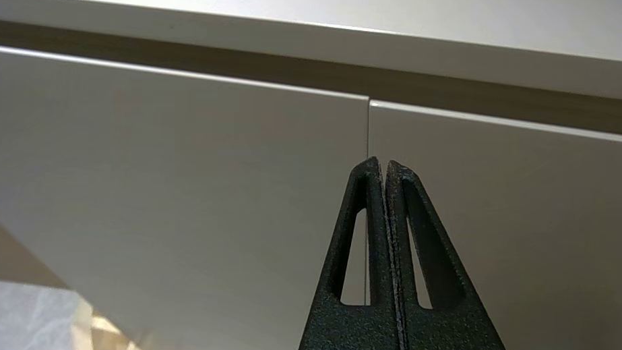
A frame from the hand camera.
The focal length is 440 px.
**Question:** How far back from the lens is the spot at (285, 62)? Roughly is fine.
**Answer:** 30 centimetres.

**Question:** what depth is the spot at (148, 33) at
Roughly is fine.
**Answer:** 31 centimetres.

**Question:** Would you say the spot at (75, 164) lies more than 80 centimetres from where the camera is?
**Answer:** No.

